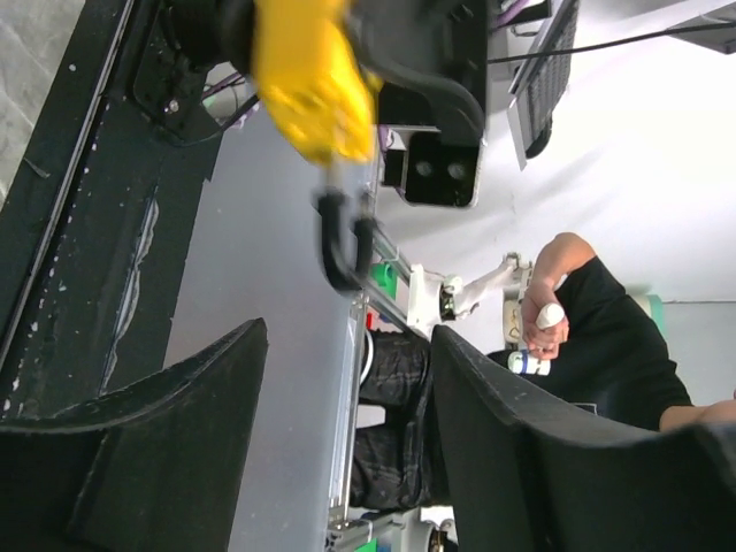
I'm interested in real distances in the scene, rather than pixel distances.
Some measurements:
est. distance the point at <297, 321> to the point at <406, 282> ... 48 centimeters
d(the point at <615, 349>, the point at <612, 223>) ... 79 centimeters
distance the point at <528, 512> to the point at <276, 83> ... 10 centimeters
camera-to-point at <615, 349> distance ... 96 centimeters
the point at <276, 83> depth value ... 11 centimeters
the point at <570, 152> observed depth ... 126 centimeters
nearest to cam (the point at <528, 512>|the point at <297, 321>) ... The point at <528, 512>
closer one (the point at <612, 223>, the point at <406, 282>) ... The point at <406, 282>
